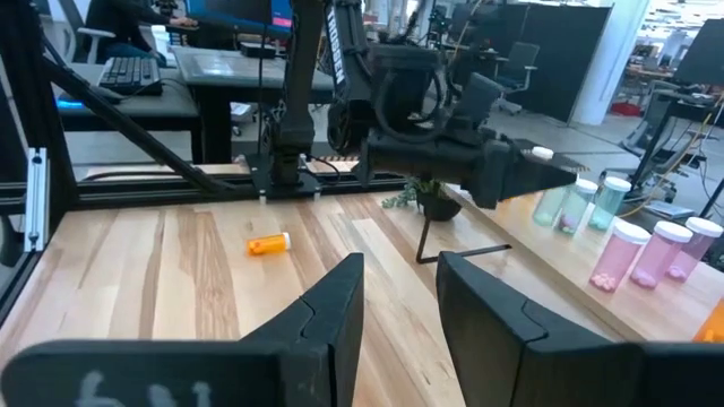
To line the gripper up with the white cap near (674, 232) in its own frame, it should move 26.4 centimeters right and 8.0 centimeters down.
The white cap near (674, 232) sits 34.0 centimeters from the gripper's fingertips.
